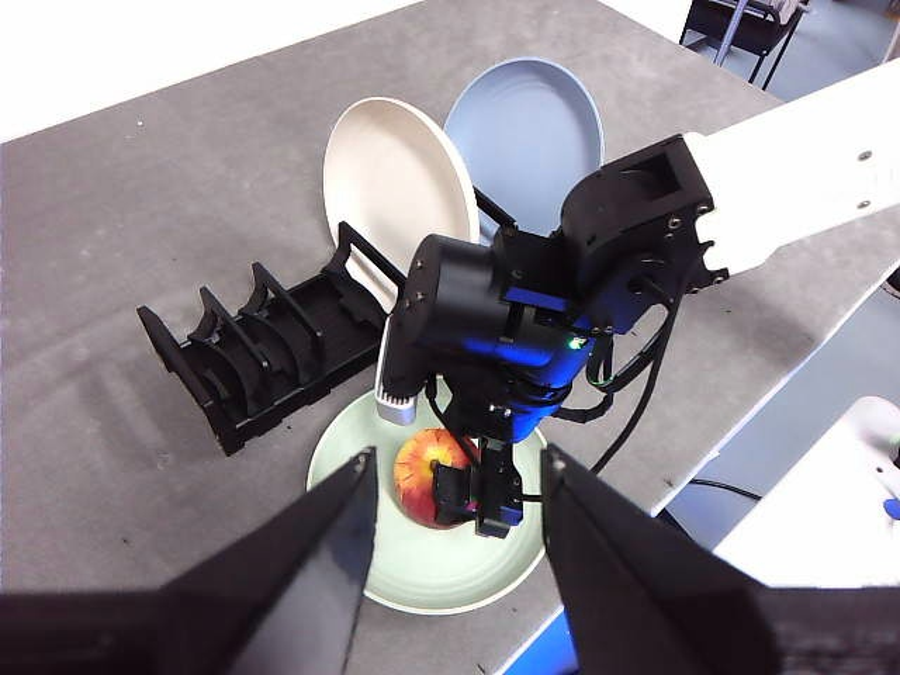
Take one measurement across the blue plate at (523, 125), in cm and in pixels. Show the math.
True size ≈ 14.5 cm
Edges: (482, 189), (580, 84)
Apparent size = √((580 - 482)² + (189 - 84)²) = 144 px
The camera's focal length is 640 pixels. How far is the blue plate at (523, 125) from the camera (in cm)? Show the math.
Distance = focal length × true size / apparent size = 640 × 14.5 / 144 = 64.4 cm
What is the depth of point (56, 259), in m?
0.645
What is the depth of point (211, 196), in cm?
71.6
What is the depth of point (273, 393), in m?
0.547
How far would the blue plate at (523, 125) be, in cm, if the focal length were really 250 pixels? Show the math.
Distance = focal length × true size / apparent size = 250 × 14.5 / 144 = 25.2 cm
